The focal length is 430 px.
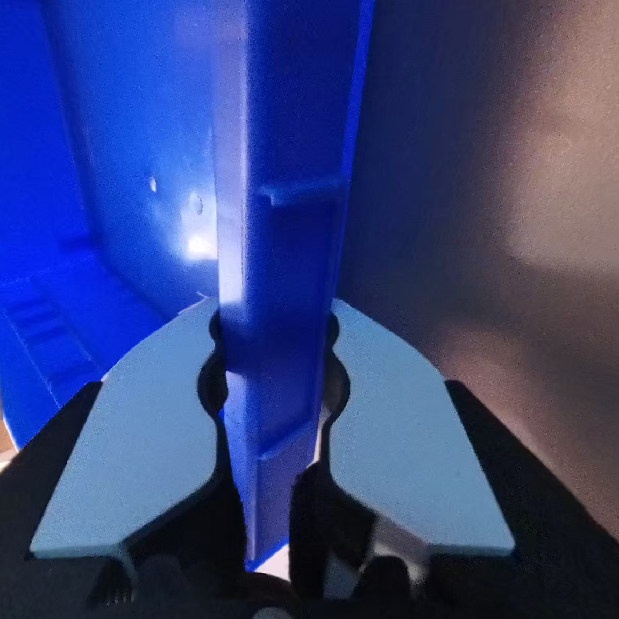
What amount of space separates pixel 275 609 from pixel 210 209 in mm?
168

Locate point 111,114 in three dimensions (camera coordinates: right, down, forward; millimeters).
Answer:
(-108, -104, 234)

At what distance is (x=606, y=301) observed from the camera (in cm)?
9.7

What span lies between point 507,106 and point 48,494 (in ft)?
0.381

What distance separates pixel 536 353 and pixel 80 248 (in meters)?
0.329

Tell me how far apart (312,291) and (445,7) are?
0.224ft

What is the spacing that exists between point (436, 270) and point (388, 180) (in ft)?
0.094

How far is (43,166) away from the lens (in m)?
0.293

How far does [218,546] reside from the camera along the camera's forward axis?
0.242 ft

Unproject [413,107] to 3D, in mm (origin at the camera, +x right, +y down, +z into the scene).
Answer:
(25, -50, 115)

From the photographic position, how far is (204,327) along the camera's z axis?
0.359ft

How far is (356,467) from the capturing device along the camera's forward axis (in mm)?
73

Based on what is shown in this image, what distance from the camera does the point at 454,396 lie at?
90mm

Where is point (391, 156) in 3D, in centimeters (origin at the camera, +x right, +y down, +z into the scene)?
(2.2, -4.1, 12.5)

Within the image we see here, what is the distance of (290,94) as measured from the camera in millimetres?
85

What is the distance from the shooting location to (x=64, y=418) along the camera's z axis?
8.0 centimetres

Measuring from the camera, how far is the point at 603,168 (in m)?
0.091

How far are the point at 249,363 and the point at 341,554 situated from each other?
2.00 inches
